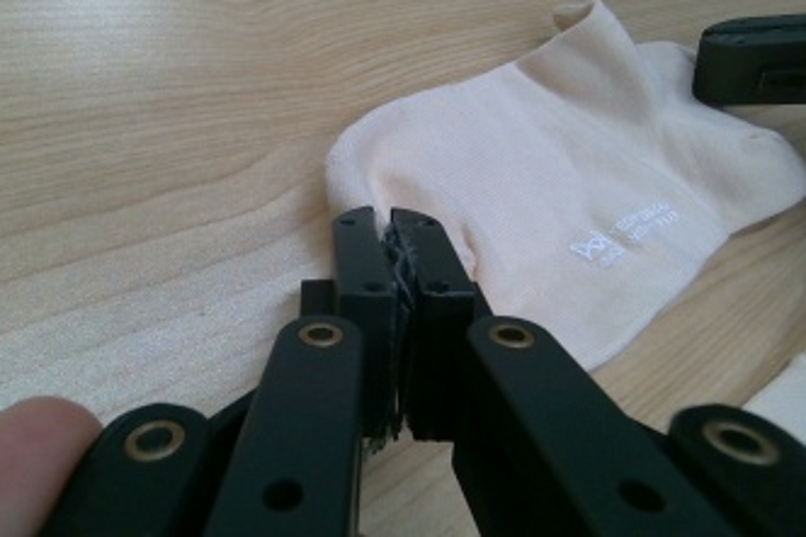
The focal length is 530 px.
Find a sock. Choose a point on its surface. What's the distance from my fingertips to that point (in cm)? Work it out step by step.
Where the fingertips would meet: at (375, 280), depth ≈ 11.4 cm
Sock: at (588, 178), depth ≈ 15.3 cm
Forward = object depth - fingertip depth = 15.3 - 11.4 = 3.9 cm
Right of the fingertips ≈ 6.6 cm
Down from the fingertips ≈ -2.7 cm
Distance = √(forward² + right² + down²) = √(3.9² + 6.6² + (-2.7)²) = 8.1 cm
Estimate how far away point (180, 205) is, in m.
0.11
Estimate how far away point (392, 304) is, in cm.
7.8
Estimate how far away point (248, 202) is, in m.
0.12
